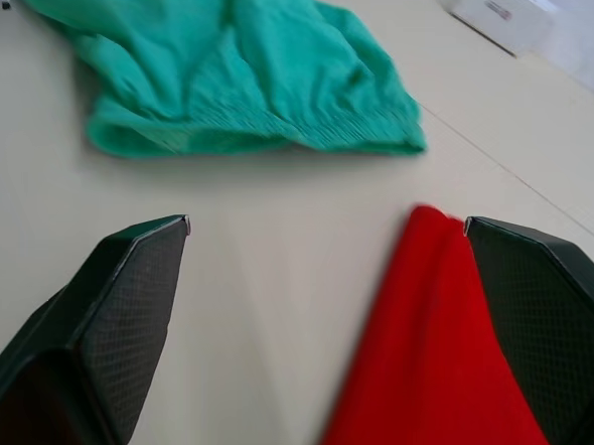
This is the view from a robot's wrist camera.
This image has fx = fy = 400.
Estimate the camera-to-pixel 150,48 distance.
20.8 centimeters.
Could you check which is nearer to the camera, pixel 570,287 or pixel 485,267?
Pixel 570,287.
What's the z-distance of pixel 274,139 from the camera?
21.5 centimeters.
